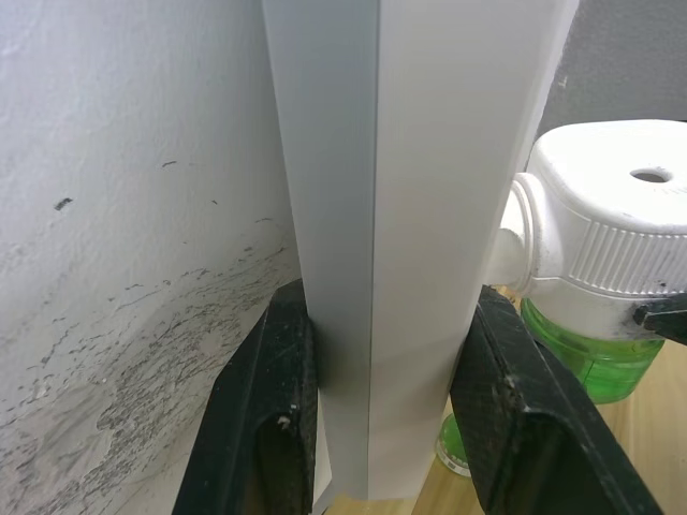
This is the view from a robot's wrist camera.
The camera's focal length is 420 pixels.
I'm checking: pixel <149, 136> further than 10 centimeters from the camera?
No

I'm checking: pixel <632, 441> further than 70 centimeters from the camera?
No

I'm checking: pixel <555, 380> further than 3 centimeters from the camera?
Yes

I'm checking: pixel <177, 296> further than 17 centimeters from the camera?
No

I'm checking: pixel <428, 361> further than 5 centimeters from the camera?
Yes

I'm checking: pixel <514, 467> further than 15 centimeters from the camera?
No

